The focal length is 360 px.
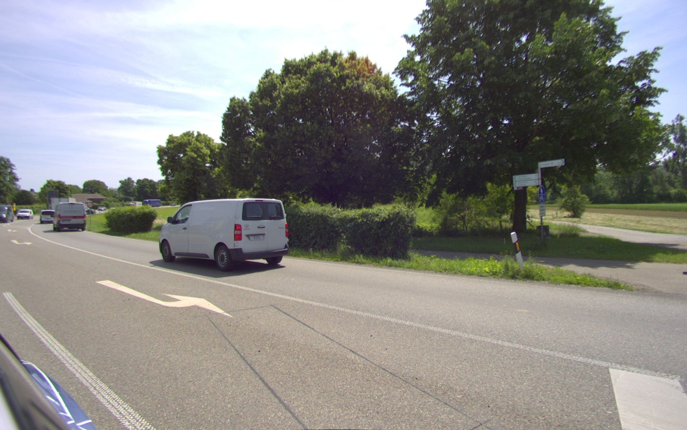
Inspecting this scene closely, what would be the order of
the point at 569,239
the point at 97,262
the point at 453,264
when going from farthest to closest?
the point at 569,239, the point at 97,262, the point at 453,264

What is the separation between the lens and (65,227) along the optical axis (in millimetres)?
30358

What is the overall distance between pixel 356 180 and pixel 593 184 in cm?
1066

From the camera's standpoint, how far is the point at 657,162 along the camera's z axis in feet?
55.7

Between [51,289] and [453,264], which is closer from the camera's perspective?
[51,289]

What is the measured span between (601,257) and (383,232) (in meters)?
6.64

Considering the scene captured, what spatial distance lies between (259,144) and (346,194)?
27.1 ft

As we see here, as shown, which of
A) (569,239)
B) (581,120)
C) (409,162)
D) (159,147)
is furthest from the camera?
(159,147)

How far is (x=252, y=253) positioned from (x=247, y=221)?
76 centimetres

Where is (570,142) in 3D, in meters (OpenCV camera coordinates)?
(10.00, -2.99, 15.36)

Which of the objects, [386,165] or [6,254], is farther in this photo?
[386,165]

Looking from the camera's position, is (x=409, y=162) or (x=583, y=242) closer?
(x=583, y=242)

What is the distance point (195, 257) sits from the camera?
10038mm

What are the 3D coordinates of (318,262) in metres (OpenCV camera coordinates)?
(-0.60, 1.50, 11.26)

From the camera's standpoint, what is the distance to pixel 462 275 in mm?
8521

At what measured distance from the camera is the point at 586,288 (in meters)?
6.94

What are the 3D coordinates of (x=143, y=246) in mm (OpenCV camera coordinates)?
(-9735, 1598, 17826)

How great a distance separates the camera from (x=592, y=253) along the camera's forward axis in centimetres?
1184

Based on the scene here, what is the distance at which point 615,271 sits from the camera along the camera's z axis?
28.4ft

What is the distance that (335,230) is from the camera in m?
12.5

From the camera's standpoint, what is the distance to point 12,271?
10136 mm

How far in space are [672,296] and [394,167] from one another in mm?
12160

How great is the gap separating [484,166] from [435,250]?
178 inches
